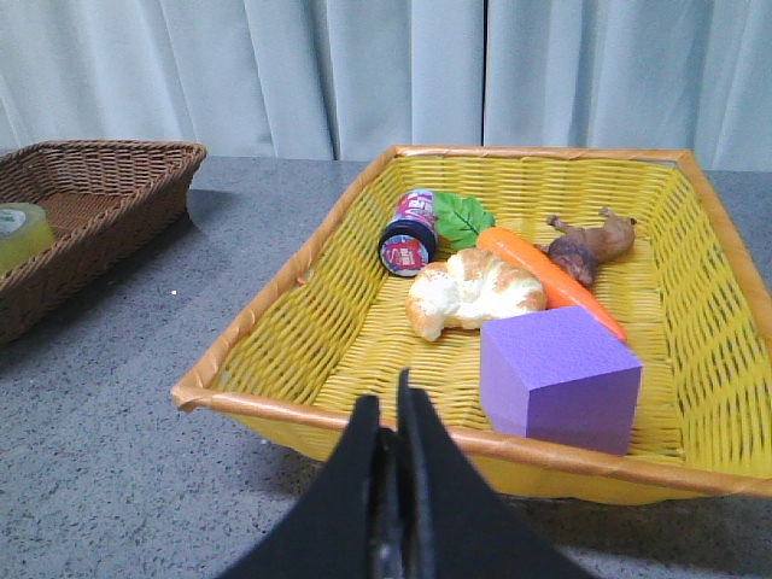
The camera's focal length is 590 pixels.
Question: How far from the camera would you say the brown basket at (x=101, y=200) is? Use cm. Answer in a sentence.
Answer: The distance between the lens and the brown basket at (x=101, y=200) is 68.8 centimetres.

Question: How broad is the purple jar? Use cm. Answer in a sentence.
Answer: A grasp on the purple jar requires a jaw opening of about 4.2 centimetres.

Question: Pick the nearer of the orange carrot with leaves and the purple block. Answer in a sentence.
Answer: Of the orange carrot with leaves and the purple block, the lower depth value goes to the purple block.

